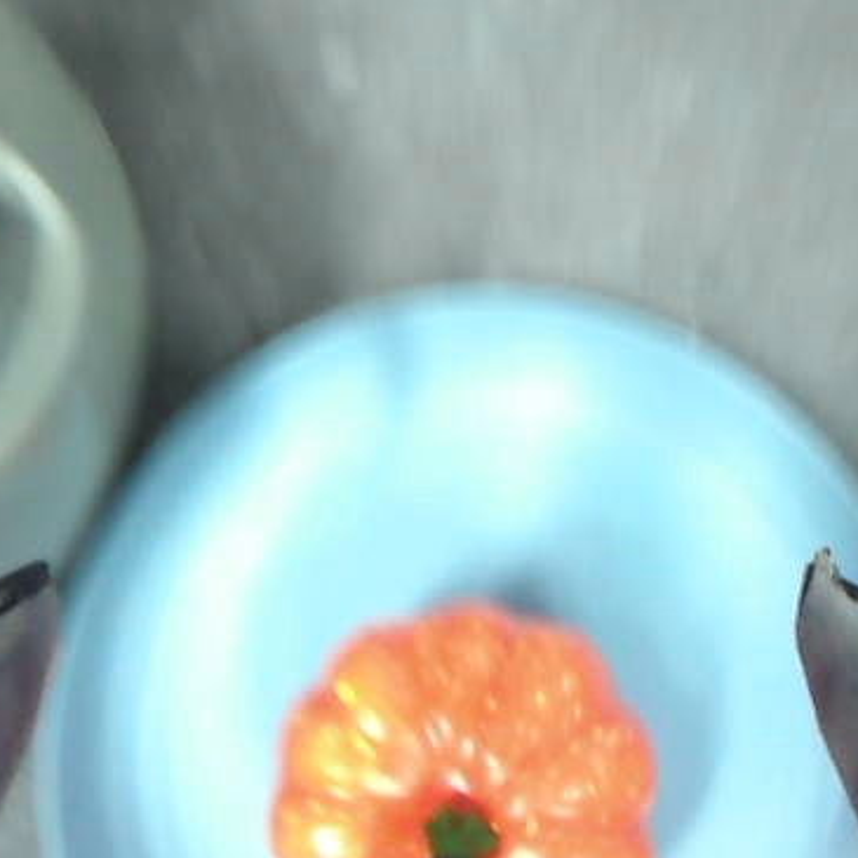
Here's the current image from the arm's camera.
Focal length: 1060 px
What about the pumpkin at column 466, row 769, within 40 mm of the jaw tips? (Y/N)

N

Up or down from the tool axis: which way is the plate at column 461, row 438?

down

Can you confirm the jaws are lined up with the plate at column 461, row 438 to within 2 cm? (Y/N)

N

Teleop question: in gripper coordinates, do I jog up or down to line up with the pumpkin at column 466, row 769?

down

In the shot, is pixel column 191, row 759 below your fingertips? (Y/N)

Y

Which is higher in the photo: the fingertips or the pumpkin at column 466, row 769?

the fingertips

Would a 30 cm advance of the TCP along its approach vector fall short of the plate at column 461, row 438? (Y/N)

N

